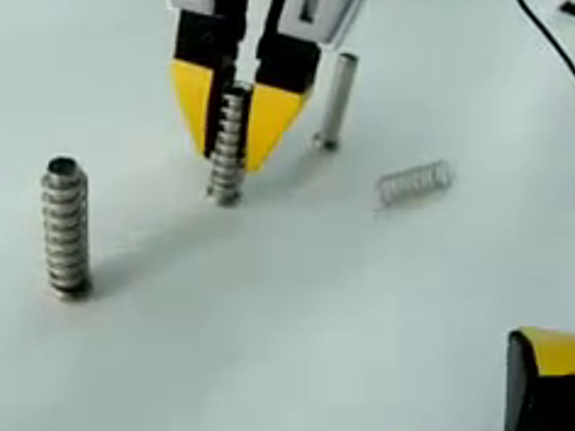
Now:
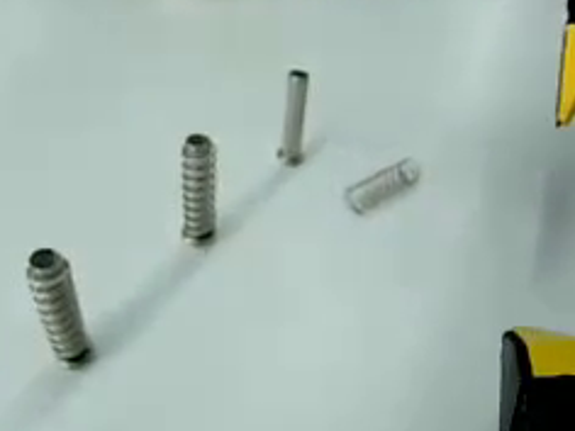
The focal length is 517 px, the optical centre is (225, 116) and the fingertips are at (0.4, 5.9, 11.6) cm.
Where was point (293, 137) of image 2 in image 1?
[332, 121]
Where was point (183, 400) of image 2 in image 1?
[183, 354]
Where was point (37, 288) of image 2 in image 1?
[50, 197]
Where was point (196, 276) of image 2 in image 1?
[214, 236]
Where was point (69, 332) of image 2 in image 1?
[73, 258]
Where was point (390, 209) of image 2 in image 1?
[420, 208]
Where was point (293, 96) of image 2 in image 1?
[339, 78]
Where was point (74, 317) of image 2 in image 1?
[80, 245]
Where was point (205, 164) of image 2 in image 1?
[244, 117]
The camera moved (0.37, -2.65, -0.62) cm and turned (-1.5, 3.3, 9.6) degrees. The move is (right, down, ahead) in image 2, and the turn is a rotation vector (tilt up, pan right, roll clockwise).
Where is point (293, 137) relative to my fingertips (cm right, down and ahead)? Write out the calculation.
Match in image 1: (332, 121)
Lens distortion: small
With the camera's turn undone = (332, 121) rotated by (1.5, -3.3, -9.6) degrees = (300, 92)
Shift in y = 92 - 137 = -45 px
Pixels from centre = 92 - 116 = -24 px
Depth = (focal length · move down - pixels from centre · move ahead) / shift = (517 · (-2.65) - (-24) · (-0.62)) / (-45) = (-1370.05 - 14.88) / (-45) = -1384.93 / (-45) = 30.8 cm
Right of the camera = (x - centre x) · depth / focal length = (293 - 225) · 30.8 / 517 = 4.1 cm
Down from the camera = (y - centre y) · depth / focal length = (137 - 116) · 30.8 / 517 = 1.3 cm
From the fingertips = (right, down, depth) - fingertips = (4.1, 1.3, 30.8) - (0.4, 5.9, 11.6) = (3.7, -4.6, 19.2) cm
Between the fingers? no
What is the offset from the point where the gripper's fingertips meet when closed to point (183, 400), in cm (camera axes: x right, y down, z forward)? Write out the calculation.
Match in image 1: (183, 354)
Lens distortion: too large to triangulate
Estimated depth ≈ 17.5 cm
Right of the camera ≈ -1.6 cm
Down from the camera ≈ 10.8 cm
From the fingertips = (right, down, depth) - fingertips = (-1.6, 10.8, 17.5) - (0.4, 5.9, 11.6) = (-2.0, 4.9, 5.9) cm
Between the fingers? no
